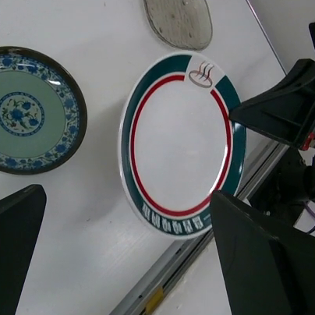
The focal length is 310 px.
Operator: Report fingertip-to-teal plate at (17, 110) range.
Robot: 256 mm
